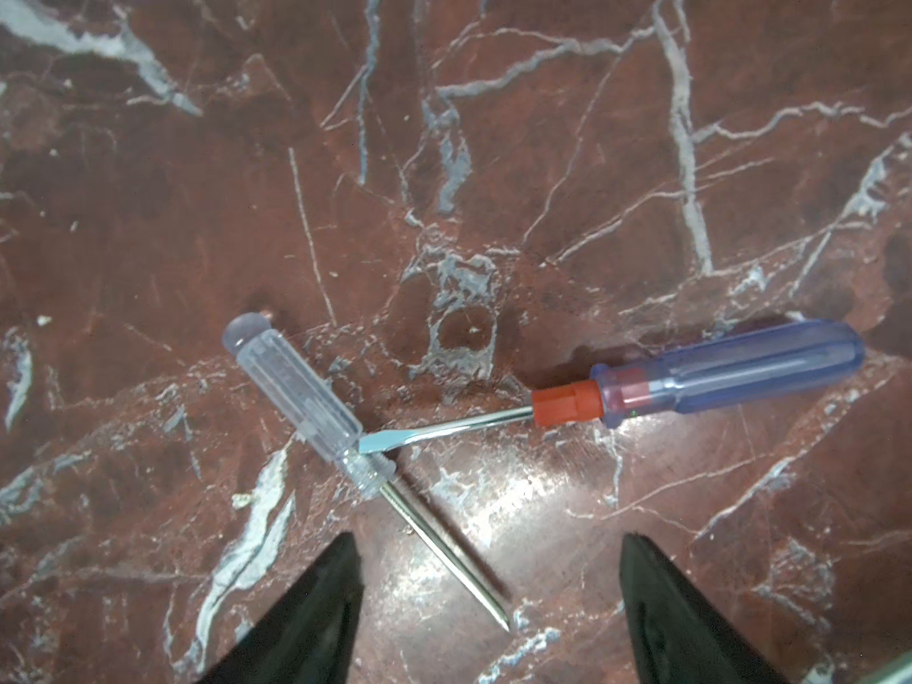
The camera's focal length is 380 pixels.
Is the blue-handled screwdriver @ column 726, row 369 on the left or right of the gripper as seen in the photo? right
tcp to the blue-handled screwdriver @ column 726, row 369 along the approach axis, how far 0.04 metres
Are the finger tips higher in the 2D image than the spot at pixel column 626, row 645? yes
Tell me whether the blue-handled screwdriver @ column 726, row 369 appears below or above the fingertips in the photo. above
